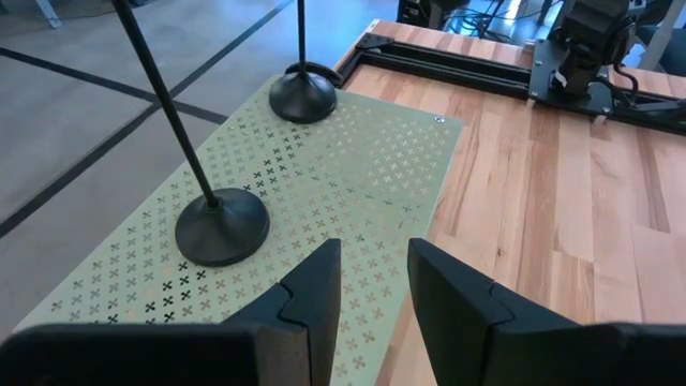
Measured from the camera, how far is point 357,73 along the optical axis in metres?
0.642

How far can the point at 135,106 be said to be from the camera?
1.872 m

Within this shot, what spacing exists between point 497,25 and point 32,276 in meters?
2.674

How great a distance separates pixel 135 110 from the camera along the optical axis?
6.074 ft

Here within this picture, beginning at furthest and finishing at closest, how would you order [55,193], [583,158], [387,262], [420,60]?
[55,193] > [420,60] > [583,158] > [387,262]

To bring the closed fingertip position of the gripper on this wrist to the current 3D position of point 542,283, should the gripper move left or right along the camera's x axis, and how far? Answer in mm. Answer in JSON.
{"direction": "right", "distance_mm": 209}

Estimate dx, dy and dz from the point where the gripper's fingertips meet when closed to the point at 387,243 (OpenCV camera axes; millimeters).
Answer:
(21, 16, 147)

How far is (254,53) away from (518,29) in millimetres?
1694

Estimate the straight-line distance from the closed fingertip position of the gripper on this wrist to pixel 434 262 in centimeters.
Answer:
2.7

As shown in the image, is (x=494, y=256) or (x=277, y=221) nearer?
(x=277, y=221)

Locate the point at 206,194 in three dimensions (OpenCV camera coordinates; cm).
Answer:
(-9.5, -0.2, 23.6)

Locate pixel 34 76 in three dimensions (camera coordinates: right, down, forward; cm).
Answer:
(-186.8, -72.3, 206.7)

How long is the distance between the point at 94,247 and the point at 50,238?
0.199 metres

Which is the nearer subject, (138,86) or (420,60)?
(420,60)

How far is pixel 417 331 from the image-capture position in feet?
1.146

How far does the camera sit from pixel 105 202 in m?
1.460

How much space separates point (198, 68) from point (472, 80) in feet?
6.428

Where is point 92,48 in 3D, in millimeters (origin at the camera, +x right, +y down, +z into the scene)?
(-1674, -980, 2273)

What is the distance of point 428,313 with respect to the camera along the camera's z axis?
0.087m

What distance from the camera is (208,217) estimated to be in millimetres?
247

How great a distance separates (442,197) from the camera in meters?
0.462

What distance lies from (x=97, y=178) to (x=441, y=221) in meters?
1.662

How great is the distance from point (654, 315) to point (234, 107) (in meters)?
1.858

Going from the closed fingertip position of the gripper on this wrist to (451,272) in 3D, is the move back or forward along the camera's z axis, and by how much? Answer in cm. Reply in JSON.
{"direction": "back", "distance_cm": 3.1}

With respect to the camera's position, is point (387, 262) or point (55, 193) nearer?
point (387, 262)

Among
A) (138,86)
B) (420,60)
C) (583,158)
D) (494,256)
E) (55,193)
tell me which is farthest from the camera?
(138,86)

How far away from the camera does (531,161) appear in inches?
19.88
